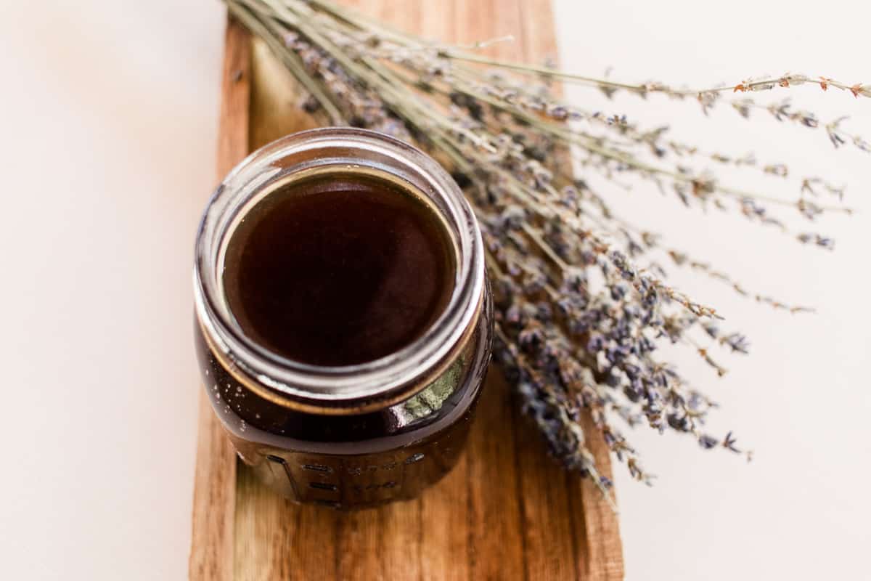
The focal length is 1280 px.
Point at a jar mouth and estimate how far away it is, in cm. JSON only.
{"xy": [340, 158], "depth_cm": 37.4}
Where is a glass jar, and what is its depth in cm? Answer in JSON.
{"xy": [345, 402], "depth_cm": 33.8}
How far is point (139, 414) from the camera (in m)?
0.460
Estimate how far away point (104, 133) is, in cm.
49.0
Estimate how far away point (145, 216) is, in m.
0.482
